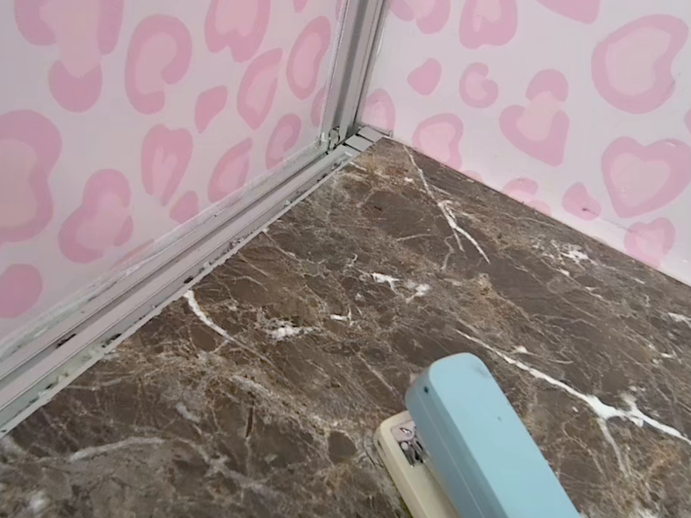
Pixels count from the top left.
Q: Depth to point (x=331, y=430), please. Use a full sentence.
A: Point (x=331, y=430) has a depth from the camera of 10.4 inches.
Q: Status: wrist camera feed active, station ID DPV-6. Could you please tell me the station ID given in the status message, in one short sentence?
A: The station ID is DPV-6.
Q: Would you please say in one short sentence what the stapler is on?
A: The stapler is on a brown marble-patterned surface.
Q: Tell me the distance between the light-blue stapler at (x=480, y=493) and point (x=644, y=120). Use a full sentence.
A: Measured point to point, the light-blue stapler at (x=480, y=493) and point (x=644, y=120) are 15.2 inches apart.
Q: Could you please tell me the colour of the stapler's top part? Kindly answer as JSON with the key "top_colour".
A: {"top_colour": "light blue"}
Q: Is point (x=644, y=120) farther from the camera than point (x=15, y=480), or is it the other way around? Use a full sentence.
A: Comparing point (x=15, y=480) and point (x=644, y=120), the more distant object is point (x=644, y=120).
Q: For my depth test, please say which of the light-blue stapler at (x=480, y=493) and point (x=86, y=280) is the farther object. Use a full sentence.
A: Of the light-blue stapler at (x=480, y=493) and point (x=86, y=280), the more remote from the camera is point (x=86, y=280).
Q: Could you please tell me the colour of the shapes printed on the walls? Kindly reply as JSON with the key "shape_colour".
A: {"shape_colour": "pink"}
